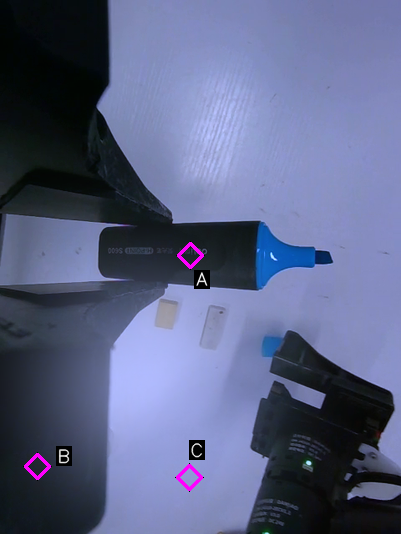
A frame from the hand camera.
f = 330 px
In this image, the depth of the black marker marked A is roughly 13.5cm.
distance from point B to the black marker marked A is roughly 10.8cm
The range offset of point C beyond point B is 44.0cm.
